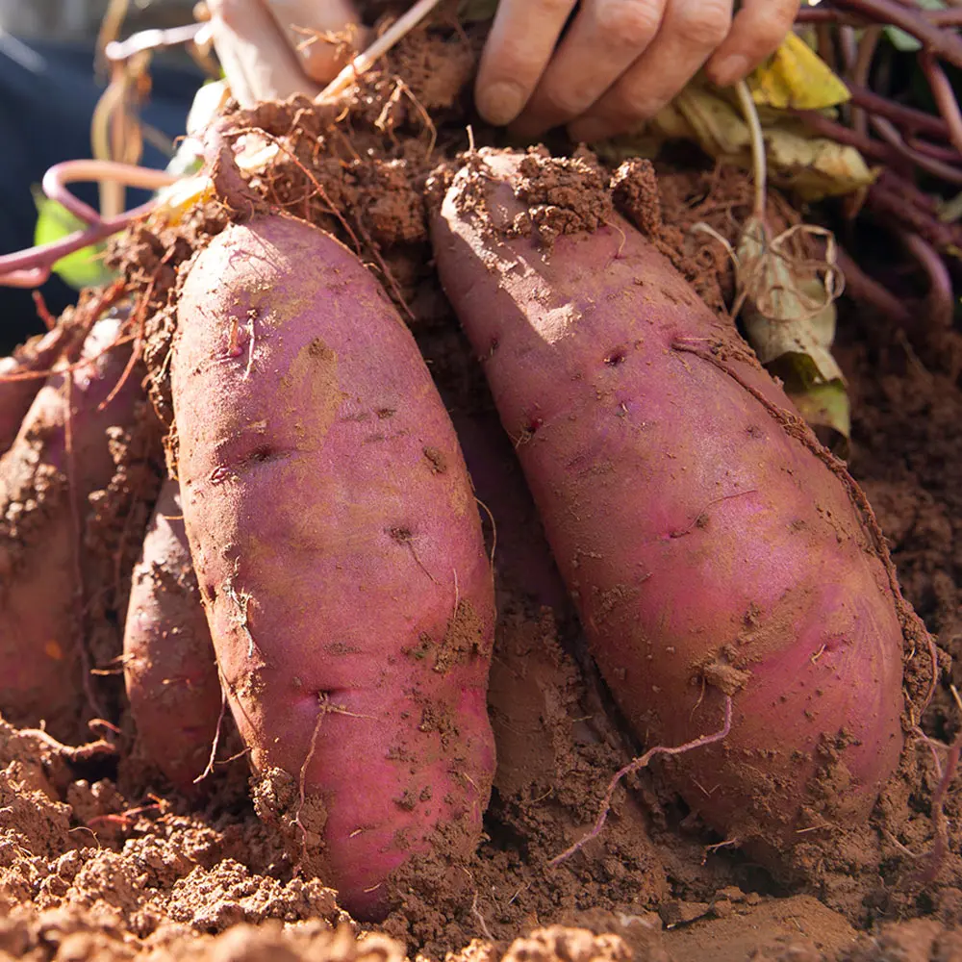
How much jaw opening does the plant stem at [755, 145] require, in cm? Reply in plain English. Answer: To fit around the plant stem at [755, 145], the fingers should spread 0.4cm.
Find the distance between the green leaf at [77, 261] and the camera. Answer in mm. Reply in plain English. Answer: From where the picture was taken, the green leaf at [77, 261] is about 566mm away.
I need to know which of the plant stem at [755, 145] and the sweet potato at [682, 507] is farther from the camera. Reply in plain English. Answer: Given the plant stem at [755, 145] and the sweet potato at [682, 507], the farther one from the lens is the plant stem.
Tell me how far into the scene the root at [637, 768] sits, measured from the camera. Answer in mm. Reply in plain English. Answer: The root at [637, 768] appears at a camera distance of 364mm.
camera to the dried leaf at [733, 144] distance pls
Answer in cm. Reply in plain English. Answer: From the lens, the dried leaf at [733, 144] is about 43.2cm away.
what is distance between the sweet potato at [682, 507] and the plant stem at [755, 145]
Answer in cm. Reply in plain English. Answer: The 3D distance between the sweet potato at [682, 507] and the plant stem at [755, 145] comes to 13.0cm.
